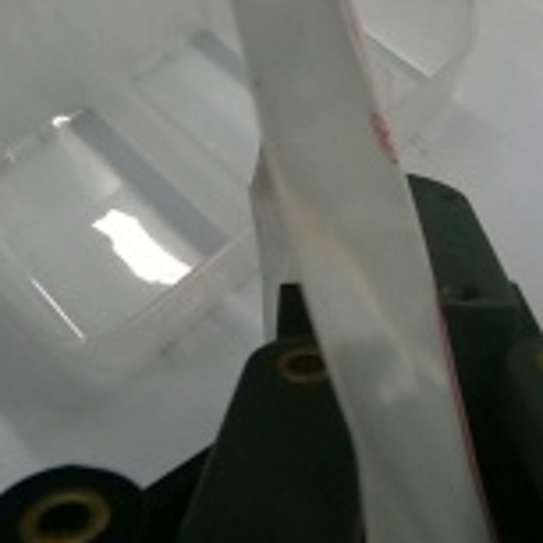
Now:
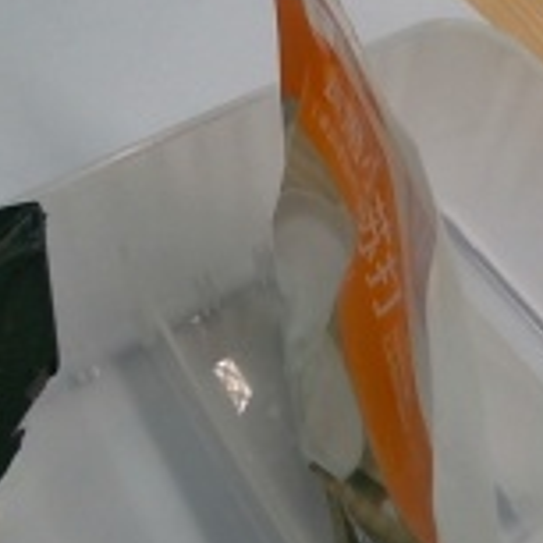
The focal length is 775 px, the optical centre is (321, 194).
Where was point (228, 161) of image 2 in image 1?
out of view
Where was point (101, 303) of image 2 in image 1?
[49, 66]
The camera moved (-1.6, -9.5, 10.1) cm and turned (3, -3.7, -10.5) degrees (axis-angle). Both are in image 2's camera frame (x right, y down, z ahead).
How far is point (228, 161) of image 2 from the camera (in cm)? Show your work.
In image 1: out of view, so can't triangulate
Depth ≈ 24.8 cm
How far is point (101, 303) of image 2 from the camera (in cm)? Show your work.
In image 1: (49, 66)
Lens distortion: small
Without the rotation = (49, 66) rotated by (-3, 3.7, 10.5) degrees = (129, 68)
Shift in y = 68 - 303 = -235 px
Pixels from centre = 68 - 194 = -126 px
Depth = (focal length * move down - pixels from centre * move ahead) / shift = (775 * (-9.5) - (-126) * 10.1) / (-235) = (-7362.5 - (-1272.6)) / (-235) = -6089.9 / (-235) = 25.9 cm
